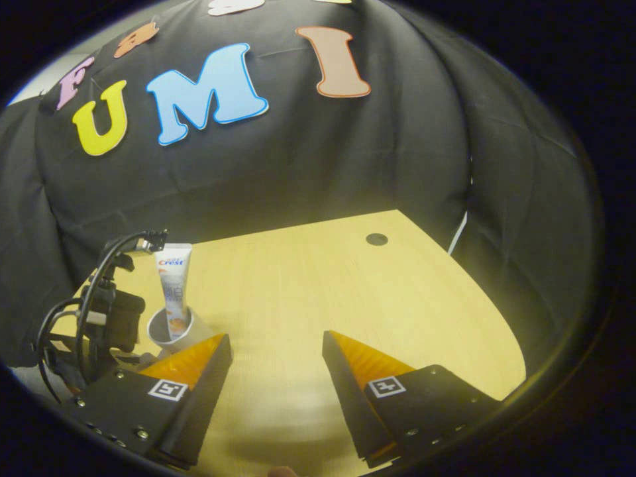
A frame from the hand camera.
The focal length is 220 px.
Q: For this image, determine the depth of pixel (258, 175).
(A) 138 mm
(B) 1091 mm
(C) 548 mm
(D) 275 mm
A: (C)
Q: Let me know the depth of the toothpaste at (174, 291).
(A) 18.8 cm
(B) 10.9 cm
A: (A)
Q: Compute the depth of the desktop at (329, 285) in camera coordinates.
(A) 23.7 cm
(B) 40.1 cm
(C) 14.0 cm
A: (B)
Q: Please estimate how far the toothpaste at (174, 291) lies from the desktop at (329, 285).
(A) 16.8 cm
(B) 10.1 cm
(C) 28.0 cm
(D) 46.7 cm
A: (C)
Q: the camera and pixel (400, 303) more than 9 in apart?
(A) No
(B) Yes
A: (B)
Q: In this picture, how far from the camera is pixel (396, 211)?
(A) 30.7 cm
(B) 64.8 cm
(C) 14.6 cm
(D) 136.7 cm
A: (B)
